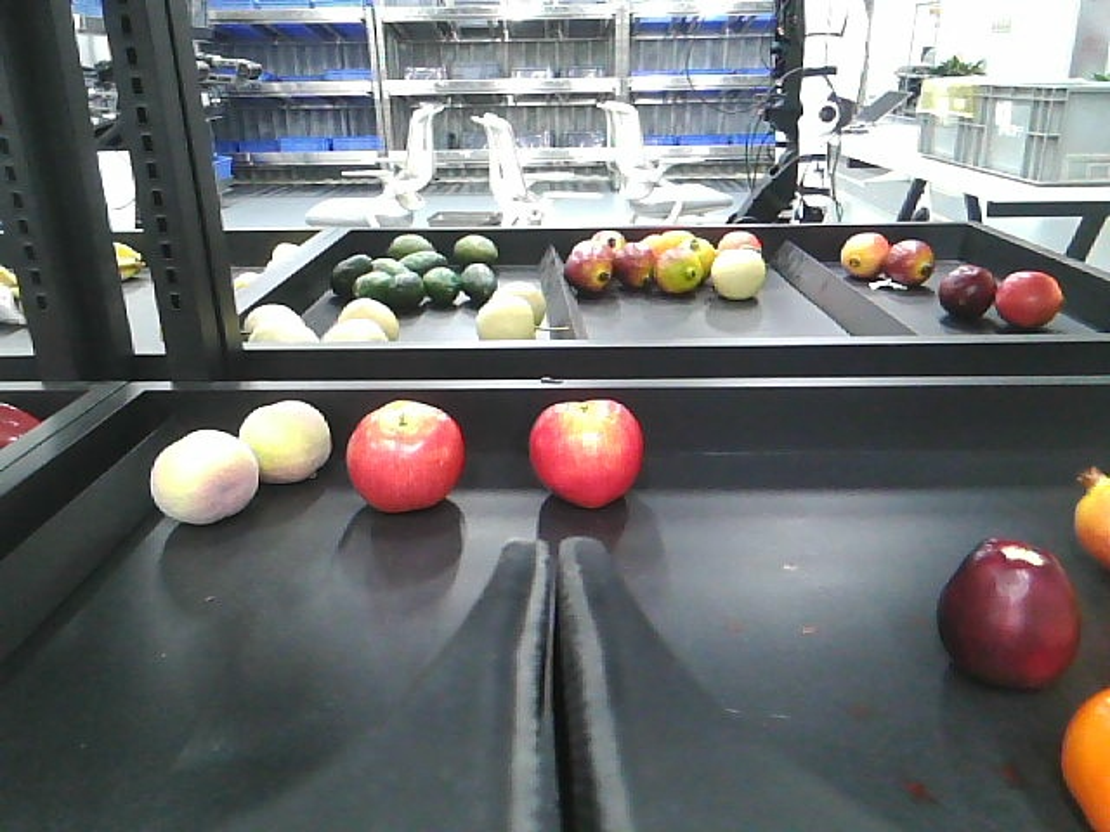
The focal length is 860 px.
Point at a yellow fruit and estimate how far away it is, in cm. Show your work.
Position in the image: (202, 475)
Opposite edges: (184, 438), (224, 517)
Size in pixels = √((224 - 184)² + (517 - 438)²) = 89 px
True size ≈ 7.2 cm
Distance = focal length × true size / size in pixels = 860 × 7.2 / 89 = 69.6 cm
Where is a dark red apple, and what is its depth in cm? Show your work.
Position in the image: (1008, 607)
Opposite edges: (993, 684), (1028, 544)
Size in pixels = √((1028 - 993)² + (684 - 544)²) = 144 px
True size ≈ 8.4 cm
Distance = focal length × true size / size in pixels = 860 × 8.4 / 144 = 50.2 cm
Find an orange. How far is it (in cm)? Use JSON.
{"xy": [1084, 754], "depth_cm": 41.4}
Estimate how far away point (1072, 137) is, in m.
1.94
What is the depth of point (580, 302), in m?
1.36
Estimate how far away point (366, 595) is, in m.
0.62
